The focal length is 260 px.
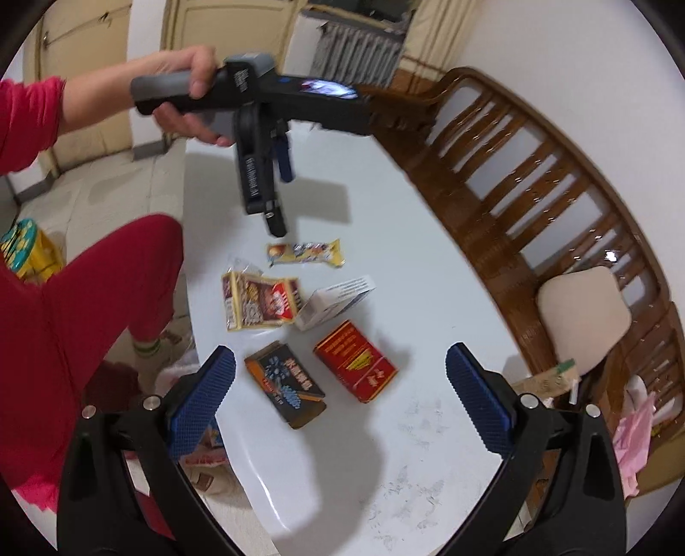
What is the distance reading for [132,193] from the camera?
92.9cm

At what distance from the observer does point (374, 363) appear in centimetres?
28.7

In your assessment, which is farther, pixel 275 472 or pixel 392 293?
pixel 392 293

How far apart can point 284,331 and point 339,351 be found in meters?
0.070

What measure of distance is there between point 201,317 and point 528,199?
4.201 feet

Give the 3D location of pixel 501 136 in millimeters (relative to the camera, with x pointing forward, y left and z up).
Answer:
(1029, -808, 704)

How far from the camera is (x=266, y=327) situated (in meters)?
0.270

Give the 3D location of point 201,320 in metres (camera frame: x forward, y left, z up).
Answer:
(0.276, 0.169, -0.055)

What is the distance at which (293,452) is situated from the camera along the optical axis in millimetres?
226

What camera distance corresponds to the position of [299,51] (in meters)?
0.998

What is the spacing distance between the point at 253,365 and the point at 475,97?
5.263 feet

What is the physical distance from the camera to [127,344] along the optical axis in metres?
0.551

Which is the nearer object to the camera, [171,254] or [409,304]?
[409,304]

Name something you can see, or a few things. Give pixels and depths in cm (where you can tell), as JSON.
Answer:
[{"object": "black box", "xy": [284, 385], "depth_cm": 23.9}, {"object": "beige cushion", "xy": [582, 316]}, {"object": "wrapper", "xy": [306, 252], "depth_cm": 36.0}, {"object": "wooden bench", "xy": [534, 180], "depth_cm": 94.4}]

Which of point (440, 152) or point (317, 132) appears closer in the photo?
point (317, 132)

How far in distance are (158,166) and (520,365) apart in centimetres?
163.9

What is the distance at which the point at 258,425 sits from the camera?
0.763 ft

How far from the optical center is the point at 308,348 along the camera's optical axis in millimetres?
298
